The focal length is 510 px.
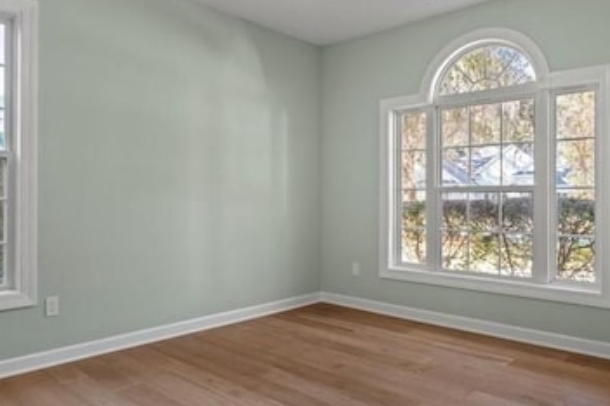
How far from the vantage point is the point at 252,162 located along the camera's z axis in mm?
4634

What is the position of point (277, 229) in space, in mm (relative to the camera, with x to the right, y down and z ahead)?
(-282, 256, 4906)

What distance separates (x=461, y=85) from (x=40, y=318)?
3751mm

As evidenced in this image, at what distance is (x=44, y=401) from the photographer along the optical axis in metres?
2.62

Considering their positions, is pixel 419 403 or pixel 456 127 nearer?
pixel 419 403

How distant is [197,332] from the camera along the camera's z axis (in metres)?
4.06

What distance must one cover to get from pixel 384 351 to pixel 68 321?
7.19 feet

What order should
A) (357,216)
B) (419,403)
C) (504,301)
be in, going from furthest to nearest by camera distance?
1. (357,216)
2. (504,301)
3. (419,403)

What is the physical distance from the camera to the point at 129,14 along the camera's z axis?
360cm

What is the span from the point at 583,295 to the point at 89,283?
3.48m

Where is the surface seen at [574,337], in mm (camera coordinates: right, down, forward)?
(1914, 964, 3885)

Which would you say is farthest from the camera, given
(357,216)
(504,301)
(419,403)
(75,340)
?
(357,216)

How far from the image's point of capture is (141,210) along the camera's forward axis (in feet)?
12.1

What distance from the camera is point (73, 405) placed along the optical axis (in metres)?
2.60

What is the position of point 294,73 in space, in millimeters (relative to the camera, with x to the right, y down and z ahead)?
(-119, -1296, 5083)

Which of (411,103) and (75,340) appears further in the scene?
(411,103)

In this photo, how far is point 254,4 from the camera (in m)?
4.18

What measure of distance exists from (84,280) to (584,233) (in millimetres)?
3591

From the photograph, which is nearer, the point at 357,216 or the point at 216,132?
the point at 216,132

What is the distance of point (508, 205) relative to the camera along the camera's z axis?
4.30 meters

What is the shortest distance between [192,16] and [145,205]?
1599 mm

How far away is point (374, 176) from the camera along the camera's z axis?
4.99 m

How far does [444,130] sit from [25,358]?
3.75 meters
